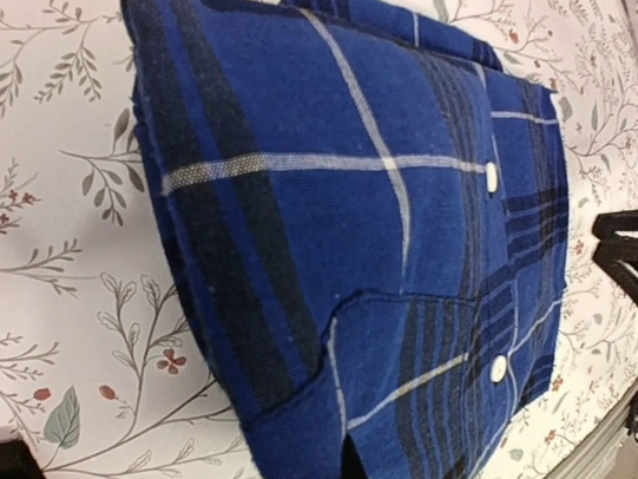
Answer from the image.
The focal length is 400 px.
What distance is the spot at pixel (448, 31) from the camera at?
20.2 cm

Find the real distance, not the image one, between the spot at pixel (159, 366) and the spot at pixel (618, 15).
55.7 cm

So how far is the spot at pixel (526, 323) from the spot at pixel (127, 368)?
19.7 cm

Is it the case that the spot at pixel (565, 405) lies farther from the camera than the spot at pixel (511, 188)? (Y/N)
Y

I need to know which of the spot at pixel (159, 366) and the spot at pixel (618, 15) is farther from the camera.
the spot at pixel (618, 15)

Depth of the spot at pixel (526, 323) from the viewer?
19.1 cm

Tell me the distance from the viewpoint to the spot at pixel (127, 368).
15.5 cm

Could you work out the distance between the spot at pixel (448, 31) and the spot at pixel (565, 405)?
34.5 cm

